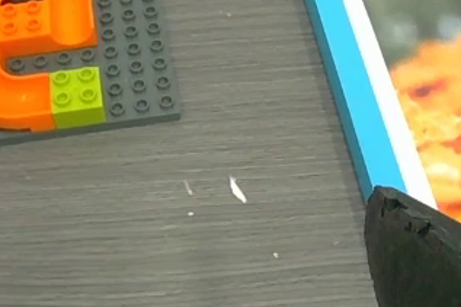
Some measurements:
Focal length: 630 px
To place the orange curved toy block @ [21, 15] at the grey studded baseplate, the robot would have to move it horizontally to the right in the image.
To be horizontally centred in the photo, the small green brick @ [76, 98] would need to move right.
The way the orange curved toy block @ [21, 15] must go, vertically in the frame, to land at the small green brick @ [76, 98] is down.
